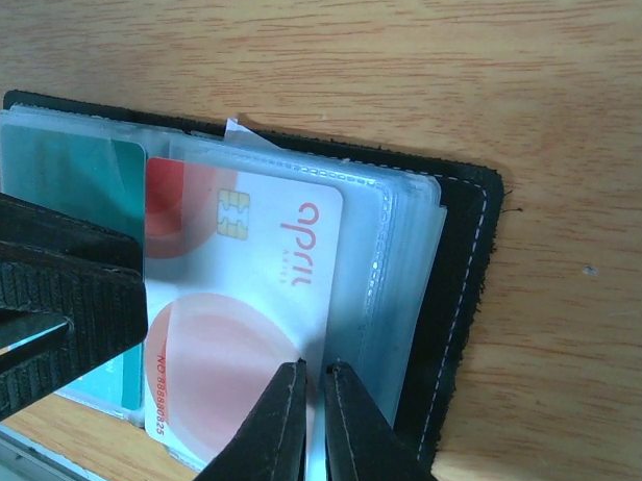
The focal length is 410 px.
Could you estimate how far the point at (394, 60) is from the camera?
From the viewpoint of this photo, the point at (394, 60) is 3.5 in away.
What's the as-the-crow-flies distance from the point at (155, 130) to the point at (394, 60)?
The Euclidean distance from the point at (155, 130) to the point at (394, 60) measures 2.5 in.
Compute the depth of the point at (258, 150) in camera coordinates.
In camera coordinates, the point at (258, 150) has a depth of 3.7 in.
Distance of the point at (155, 130) from camera < 1.7 in? Answer yes or no.
No
I need to know which of the point at (635, 146) and the point at (208, 233) is farther from the camera.
Looking at the point at (635, 146) and the point at (208, 233), the one further back is the point at (208, 233).
How far are the point at (258, 150) and the point at (208, 233) from each other?
The estimated distance from the point at (208, 233) to the point at (258, 150) is 0.9 in.
Need depth of the point at (504, 114) from the camera.
The point at (504, 114) lies at roughly 3.2 in from the camera.
